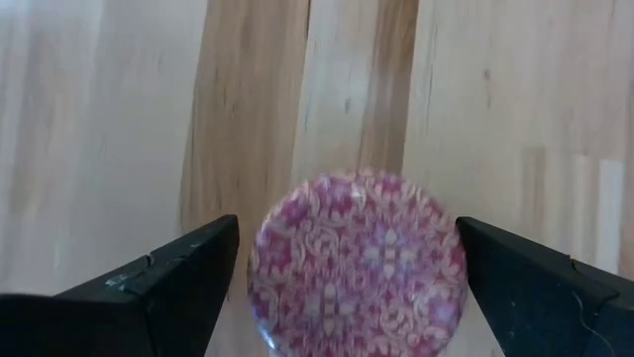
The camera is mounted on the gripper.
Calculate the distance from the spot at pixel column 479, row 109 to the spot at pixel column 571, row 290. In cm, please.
8.9cm
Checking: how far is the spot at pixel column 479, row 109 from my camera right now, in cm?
13.4cm
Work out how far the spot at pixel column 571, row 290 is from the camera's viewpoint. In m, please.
0.063m
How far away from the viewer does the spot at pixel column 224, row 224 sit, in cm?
9.7cm
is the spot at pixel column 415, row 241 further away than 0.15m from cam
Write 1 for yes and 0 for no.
0
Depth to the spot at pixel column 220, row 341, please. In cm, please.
12.9cm
